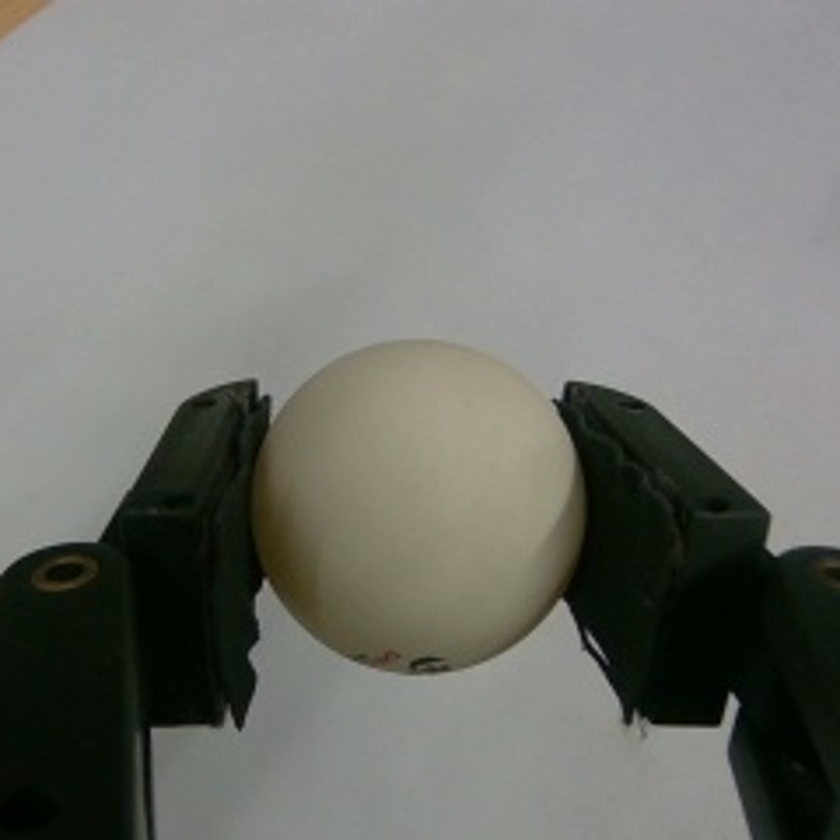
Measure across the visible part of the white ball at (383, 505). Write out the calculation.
Real span ≈ 3.7 cm
Opposite edges: (253, 505), (586, 505)
Span in the image = 586 - 253 = 333 px
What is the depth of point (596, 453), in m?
0.084
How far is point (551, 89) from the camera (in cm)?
30.1
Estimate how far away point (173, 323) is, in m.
0.258
